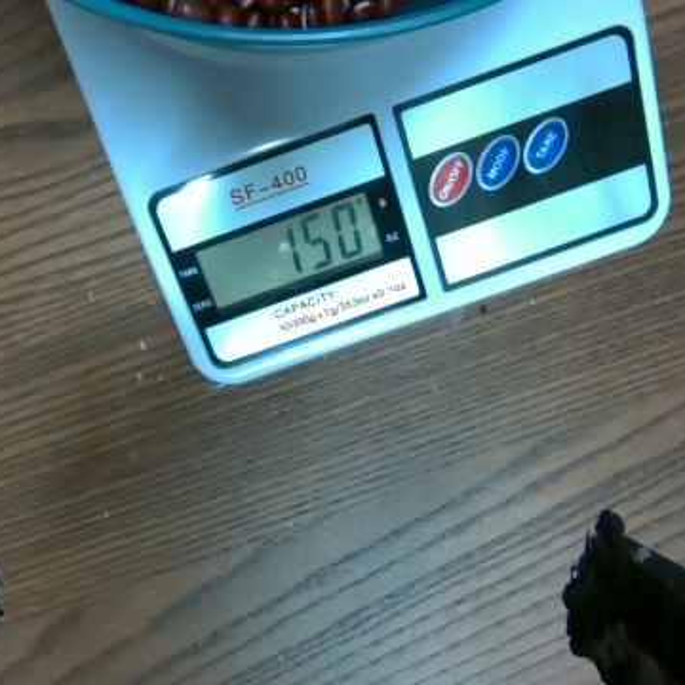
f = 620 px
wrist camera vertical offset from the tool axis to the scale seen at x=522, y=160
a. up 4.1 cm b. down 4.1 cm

a

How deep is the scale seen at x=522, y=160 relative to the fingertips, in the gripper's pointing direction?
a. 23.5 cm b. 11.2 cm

b

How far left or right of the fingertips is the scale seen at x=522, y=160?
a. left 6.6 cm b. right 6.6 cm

b

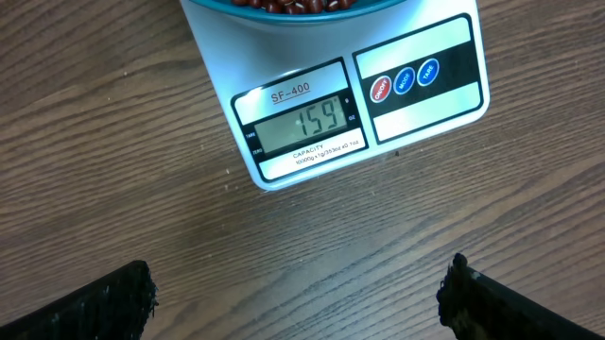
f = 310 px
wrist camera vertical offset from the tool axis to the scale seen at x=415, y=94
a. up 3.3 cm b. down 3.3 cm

a

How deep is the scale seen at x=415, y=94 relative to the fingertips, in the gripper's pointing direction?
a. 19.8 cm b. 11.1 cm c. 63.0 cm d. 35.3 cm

b

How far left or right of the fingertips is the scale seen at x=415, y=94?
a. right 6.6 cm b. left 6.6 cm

a

